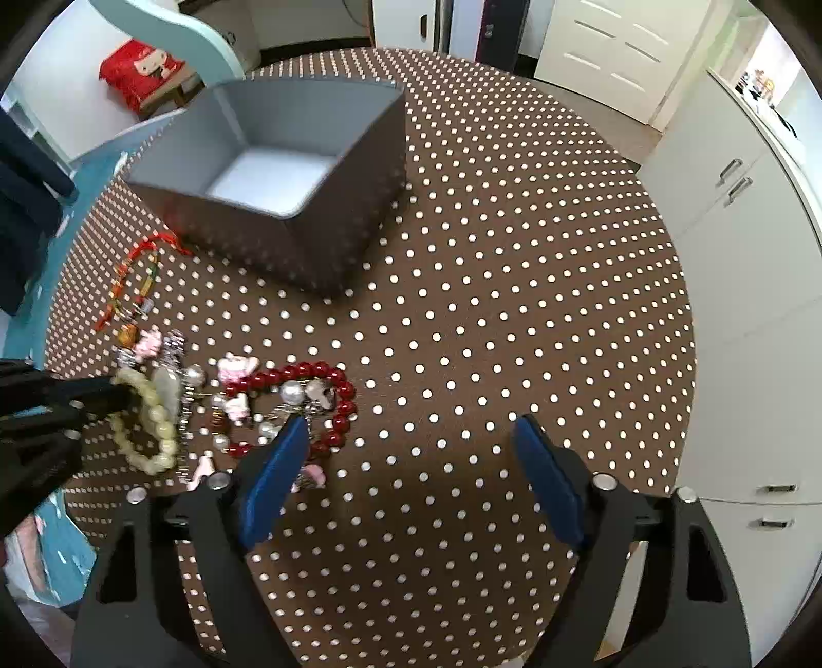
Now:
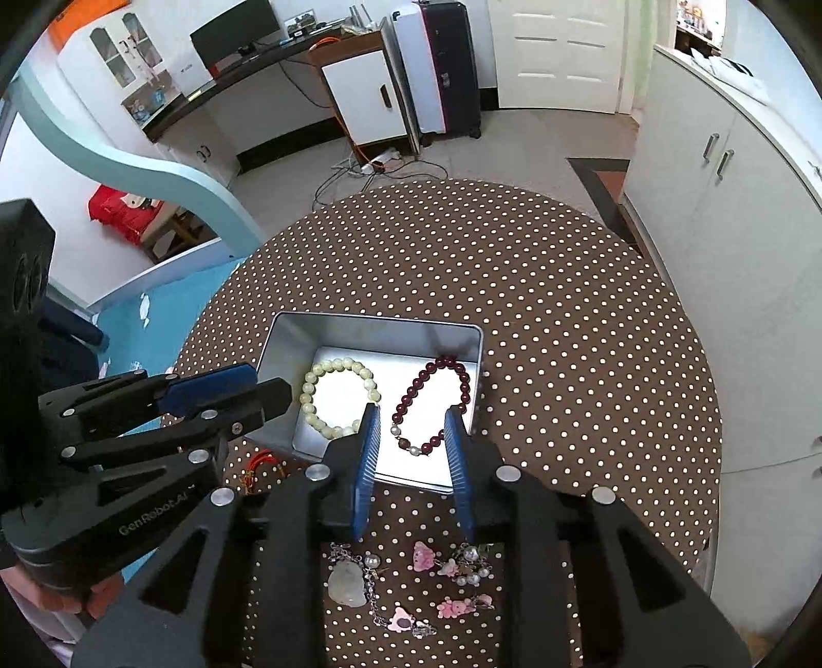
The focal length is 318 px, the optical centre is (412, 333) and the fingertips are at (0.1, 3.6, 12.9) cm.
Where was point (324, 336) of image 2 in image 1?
[258, 133]
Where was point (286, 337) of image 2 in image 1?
[217, 119]
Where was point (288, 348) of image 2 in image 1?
[215, 137]
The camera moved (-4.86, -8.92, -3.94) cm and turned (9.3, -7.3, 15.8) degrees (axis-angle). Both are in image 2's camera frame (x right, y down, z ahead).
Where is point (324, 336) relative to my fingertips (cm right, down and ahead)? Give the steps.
Match in image 1: (258, 133)
Lens distortion: too large to triangulate
Depth by eye ≈ 24.0 cm
Right of the camera ≈ -6.8 cm
Down from the camera ≈ 0.2 cm
From the fingertips = (right, down, depth) - fingertips = (-6.8, 0.2, 24.0) - (0.1, 3.6, 12.9) = (-6.9, -3.4, 11.1) cm
Would closing now pinch that exact spot? no
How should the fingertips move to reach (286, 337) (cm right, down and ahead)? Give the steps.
Match in image 1: (217, 119)
Lens distortion: too large to triangulate
Depth by eye ≈ 22.1 cm
Right of the camera ≈ -9.2 cm
Down from the camera ≈ 0.3 cm
From the fingertips = (right, down, depth) - fingertips = (-9.2, 0.3, 22.1) - (0.1, 3.6, 12.9) = (-9.3, -3.3, 9.2) cm
Would closing now pinch that exact spot? no
